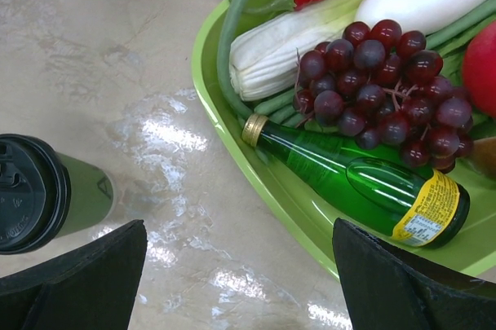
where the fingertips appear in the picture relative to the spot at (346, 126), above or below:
below
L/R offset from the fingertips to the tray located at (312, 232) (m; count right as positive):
0.058
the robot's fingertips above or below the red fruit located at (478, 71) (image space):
below
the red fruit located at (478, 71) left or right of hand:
right
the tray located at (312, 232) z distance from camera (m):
0.259
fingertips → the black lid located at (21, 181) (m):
0.173
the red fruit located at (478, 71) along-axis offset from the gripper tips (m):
0.125
